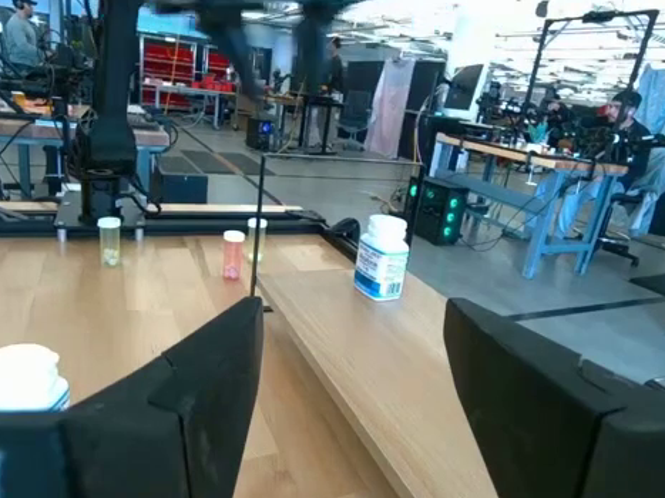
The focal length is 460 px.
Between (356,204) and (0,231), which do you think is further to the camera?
(356,204)

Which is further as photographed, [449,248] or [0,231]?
[449,248]

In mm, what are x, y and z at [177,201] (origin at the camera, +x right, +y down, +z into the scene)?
(-895, -274, 2587)

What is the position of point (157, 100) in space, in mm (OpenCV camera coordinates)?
(-1737, -1472, 4420)

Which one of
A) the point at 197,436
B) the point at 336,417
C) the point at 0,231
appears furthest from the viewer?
the point at 0,231

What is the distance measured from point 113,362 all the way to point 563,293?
10.558 ft

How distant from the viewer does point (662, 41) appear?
442.3 cm

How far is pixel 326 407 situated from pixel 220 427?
31.6cm

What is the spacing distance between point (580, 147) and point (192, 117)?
137.47 inches

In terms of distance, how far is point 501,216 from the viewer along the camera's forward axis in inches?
166.84

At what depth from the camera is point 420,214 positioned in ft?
12.81

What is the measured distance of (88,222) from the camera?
2.207ft

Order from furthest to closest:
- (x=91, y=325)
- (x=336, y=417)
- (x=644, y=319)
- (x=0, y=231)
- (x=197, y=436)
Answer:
(x=644, y=319)
(x=0, y=231)
(x=91, y=325)
(x=336, y=417)
(x=197, y=436)

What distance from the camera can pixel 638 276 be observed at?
377.9cm

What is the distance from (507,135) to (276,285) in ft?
10.69

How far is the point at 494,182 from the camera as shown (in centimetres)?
408.5

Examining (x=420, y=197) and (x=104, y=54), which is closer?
(x=104, y=54)

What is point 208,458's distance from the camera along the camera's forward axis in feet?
0.23

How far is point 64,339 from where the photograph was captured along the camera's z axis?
413 mm

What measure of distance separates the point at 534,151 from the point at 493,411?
3268mm

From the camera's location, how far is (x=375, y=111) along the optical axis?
516.6cm

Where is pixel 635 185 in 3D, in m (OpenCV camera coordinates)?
(2.962, -0.621, 4.597)

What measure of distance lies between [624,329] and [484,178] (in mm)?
1628
